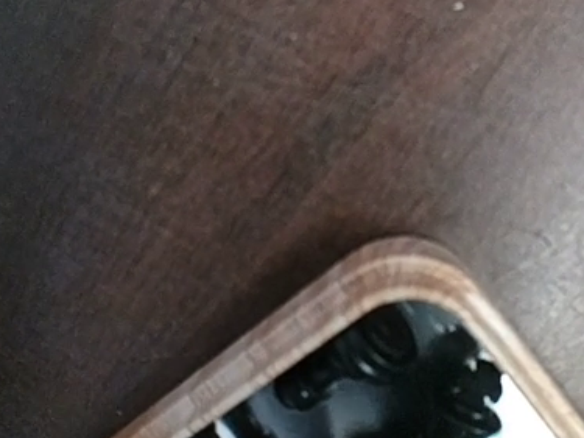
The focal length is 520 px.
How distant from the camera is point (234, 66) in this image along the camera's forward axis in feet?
0.251

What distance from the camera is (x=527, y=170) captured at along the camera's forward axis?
0.074m

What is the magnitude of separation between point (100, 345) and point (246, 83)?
2.15 inches

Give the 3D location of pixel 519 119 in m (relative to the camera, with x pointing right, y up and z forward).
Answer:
(0.033, 0.015, 0.072)

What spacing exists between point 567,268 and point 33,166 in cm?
9.3

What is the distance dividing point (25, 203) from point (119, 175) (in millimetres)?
21

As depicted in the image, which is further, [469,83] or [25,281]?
[25,281]

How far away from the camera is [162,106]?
0.080 meters

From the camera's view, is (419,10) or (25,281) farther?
(25,281)

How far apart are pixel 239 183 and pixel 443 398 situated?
0.047 m

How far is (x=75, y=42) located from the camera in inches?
3.11

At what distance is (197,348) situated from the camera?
0.090 metres

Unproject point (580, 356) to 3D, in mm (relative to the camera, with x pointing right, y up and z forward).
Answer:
(50, -24, 80)

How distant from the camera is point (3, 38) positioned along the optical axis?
8.1cm

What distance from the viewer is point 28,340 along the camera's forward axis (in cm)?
9.6

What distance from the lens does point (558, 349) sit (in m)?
0.080

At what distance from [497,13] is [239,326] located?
6.4 centimetres

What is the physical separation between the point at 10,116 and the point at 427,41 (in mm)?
71

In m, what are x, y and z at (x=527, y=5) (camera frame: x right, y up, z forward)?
(0.034, 0.032, 0.067)

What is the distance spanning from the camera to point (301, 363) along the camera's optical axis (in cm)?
7.9
